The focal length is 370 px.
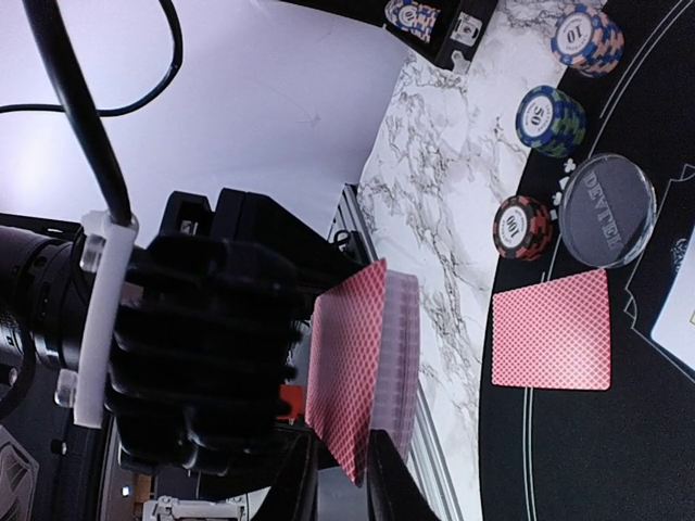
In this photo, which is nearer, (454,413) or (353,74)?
(454,413)

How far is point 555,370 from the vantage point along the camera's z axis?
183 millimetres

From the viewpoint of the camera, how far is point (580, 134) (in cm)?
17.8

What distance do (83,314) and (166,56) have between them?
499 millimetres

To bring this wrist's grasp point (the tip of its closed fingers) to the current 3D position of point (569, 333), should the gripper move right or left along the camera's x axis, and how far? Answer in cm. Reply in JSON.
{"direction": "right", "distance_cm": 12.7}

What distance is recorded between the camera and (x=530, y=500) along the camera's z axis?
0.570 ft

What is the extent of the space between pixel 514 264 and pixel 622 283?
0.087m

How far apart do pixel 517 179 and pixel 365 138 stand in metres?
0.392

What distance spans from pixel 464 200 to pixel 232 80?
39.6 cm

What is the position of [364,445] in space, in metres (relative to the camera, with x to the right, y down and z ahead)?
(0.007, 0.054, 0.099)

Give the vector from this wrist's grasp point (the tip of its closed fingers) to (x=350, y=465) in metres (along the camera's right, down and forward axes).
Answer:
(0.003, 0.014, 0.013)

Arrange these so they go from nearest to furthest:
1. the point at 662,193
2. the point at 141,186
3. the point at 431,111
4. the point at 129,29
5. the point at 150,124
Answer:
1. the point at 662,193
2. the point at 431,111
3. the point at 129,29
4. the point at 150,124
5. the point at 141,186

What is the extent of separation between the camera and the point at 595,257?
16.2 centimetres

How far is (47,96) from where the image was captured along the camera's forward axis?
448mm

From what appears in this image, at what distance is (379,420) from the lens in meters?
0.100

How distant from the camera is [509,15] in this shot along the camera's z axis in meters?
0.247

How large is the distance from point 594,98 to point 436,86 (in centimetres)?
22.0

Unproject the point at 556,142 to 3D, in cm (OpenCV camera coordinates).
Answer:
(12.4, -6.6, 18.2)

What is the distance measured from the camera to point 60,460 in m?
2.855

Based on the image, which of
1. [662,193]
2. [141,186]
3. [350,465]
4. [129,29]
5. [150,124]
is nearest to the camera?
[350,465]

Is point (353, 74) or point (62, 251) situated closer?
point (62, 251)

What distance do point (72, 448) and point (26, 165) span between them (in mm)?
4258

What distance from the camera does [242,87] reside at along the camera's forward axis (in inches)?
20.19

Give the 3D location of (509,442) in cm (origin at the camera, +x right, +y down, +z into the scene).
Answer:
(11.1, 11.9, 20.5)

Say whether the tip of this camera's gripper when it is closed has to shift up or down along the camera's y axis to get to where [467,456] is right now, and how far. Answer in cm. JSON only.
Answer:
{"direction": "down", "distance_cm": 9.8}

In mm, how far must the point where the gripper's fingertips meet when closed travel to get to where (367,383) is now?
21
